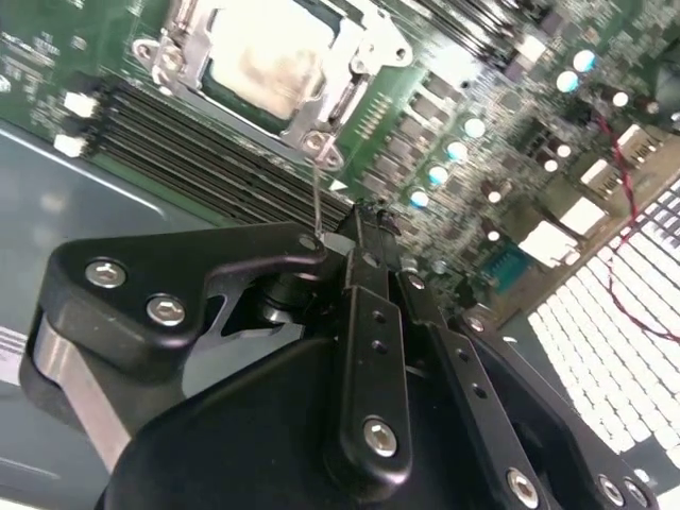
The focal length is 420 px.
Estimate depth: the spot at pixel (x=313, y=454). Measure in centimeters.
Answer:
6.3 centimeters
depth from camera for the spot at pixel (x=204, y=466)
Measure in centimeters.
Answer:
5.4 centimeters
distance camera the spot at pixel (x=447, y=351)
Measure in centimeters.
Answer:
9.1 centimeters
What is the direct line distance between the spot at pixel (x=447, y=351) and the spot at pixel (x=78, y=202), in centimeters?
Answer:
19.0 centimeters
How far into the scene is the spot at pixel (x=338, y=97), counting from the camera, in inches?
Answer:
7.2 inches
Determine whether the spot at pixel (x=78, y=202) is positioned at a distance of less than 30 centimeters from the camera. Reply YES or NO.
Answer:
YES
